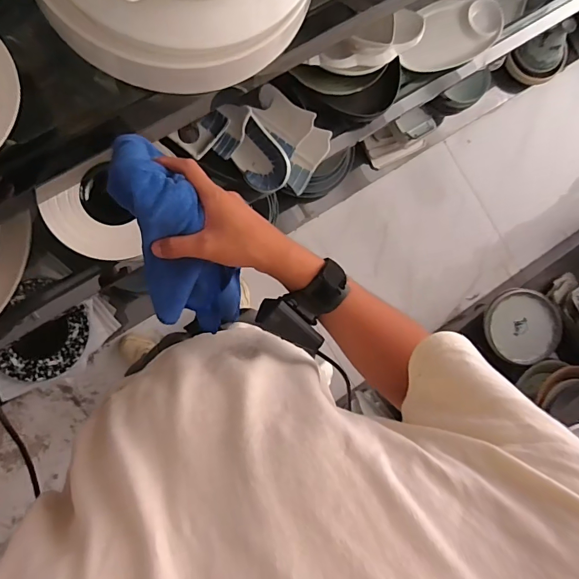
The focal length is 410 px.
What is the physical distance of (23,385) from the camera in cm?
107.8

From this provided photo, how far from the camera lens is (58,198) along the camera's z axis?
553 mm

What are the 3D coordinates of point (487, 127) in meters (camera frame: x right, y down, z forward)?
(0.770, -0.645, 1.637)

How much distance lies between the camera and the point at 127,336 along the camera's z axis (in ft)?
4.37

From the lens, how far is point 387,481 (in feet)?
0.74

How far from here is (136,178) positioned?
1.124 feet

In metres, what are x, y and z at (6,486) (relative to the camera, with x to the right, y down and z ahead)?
(-0.918, 0.630, 1.293)

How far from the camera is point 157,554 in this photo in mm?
212

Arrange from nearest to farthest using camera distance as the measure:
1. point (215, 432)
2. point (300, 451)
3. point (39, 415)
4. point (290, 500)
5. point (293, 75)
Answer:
point (290, 500), point (300, 451), point (215, 432), point (293, 75), point (39, 415)

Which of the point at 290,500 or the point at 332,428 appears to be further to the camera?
the point at 332,428

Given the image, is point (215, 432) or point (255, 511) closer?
point (255, 511)

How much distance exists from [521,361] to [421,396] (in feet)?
4.21

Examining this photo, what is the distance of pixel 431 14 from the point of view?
89.4cm

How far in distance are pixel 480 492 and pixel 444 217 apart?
4.719 ft

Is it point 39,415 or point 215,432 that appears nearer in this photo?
point 215,432

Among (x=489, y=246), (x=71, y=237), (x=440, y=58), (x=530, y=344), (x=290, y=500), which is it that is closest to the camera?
(x=290, y=500)

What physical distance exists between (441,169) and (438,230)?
0.857 ft

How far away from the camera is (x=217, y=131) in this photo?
0.72 meters

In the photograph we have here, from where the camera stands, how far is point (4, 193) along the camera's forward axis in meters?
0.46

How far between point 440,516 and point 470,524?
0.043 feet

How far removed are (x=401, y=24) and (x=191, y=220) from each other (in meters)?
0.58

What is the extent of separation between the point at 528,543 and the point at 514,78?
6.016ft

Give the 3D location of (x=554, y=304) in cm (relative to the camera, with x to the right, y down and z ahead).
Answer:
(89.1, 4.4, 146.1)
